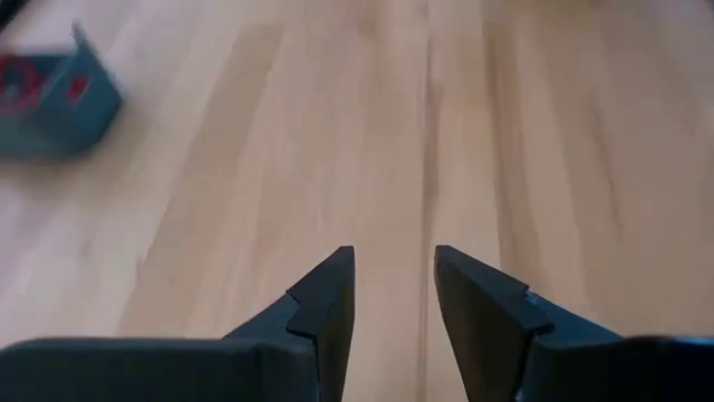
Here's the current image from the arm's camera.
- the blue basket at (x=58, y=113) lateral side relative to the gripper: Left
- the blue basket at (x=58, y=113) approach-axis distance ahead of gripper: 17.8 cm
